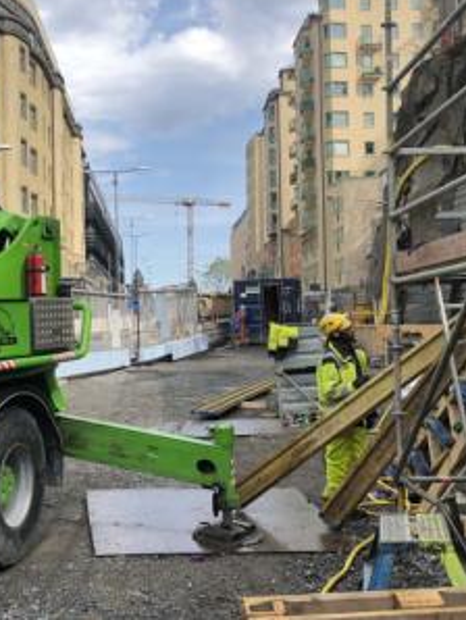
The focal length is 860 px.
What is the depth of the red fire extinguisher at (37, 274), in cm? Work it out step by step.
Edge pixels: (35, 252), (36, 296)
Actual span ≈ 34.6 cm
Span in pixels = √((36 - 35)² + (296 - 252)²) = 44 px
Distance from the camera = focal length × actual span / span in pixels = 860 × 34.6 / 44 = 676.3 cm
